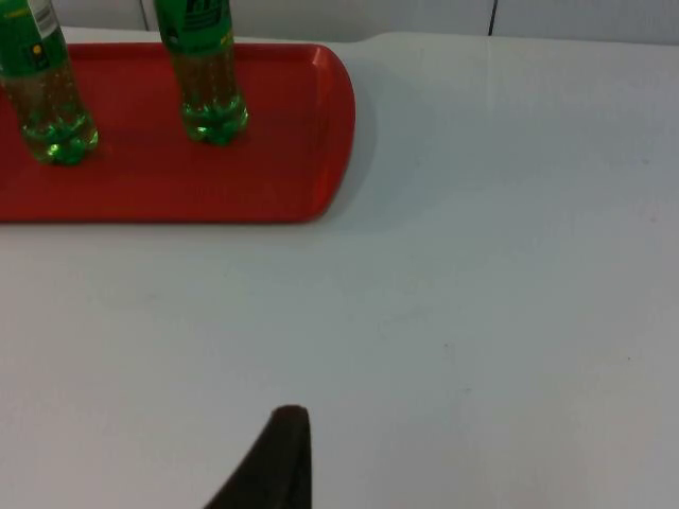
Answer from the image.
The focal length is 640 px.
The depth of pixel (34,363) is 45.7 centimetres.
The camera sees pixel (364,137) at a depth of 61.6 centimetres.
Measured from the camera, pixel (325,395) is 43.9 centimetres away.
